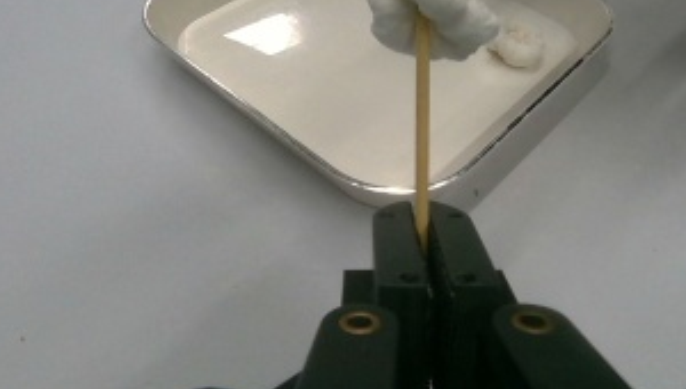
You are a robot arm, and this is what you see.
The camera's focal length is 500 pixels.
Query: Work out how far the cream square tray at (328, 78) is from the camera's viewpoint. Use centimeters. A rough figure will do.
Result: Somewhere near 20 centimeters.
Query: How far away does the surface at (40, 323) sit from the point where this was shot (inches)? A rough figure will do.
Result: I'd say 5 inches.
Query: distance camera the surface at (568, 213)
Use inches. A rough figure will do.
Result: Depth: 6 inches.
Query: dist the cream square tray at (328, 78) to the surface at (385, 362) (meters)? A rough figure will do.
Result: Roughly 0.15 meters.
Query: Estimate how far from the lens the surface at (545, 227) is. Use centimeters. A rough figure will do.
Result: It's roughly 16 centimeters from the lens.
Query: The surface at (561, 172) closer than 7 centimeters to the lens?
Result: no
